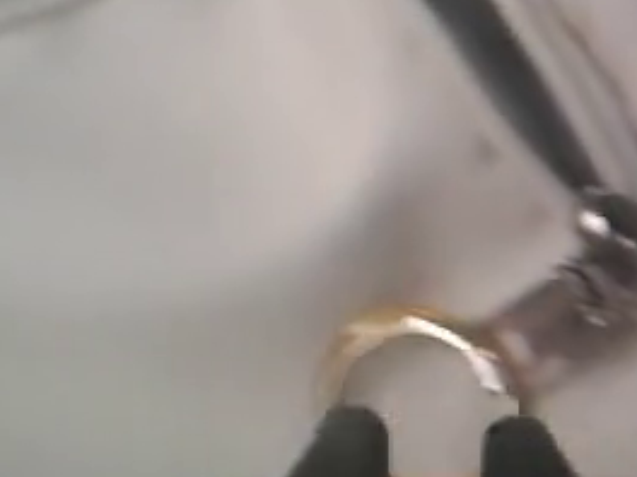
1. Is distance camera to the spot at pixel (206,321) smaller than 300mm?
Yes
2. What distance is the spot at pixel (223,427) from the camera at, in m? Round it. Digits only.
0.18
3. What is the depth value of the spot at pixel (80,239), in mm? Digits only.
185
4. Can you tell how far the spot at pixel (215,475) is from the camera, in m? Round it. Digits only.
0.18
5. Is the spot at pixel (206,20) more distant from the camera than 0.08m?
Yes
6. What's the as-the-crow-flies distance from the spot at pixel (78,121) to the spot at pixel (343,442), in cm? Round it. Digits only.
10
